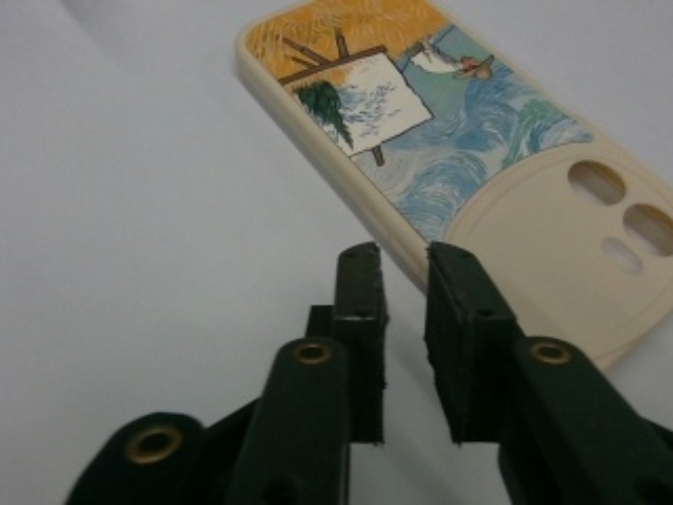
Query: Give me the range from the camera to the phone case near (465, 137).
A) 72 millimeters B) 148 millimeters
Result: B) 148 millimeters
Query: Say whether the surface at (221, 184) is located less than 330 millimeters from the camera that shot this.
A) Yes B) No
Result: A) Yes
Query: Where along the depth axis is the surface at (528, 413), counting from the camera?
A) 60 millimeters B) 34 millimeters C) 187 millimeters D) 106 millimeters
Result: A) 60 millimeters
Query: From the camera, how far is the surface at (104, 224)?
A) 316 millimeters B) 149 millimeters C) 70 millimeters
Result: B) 149 millimeters
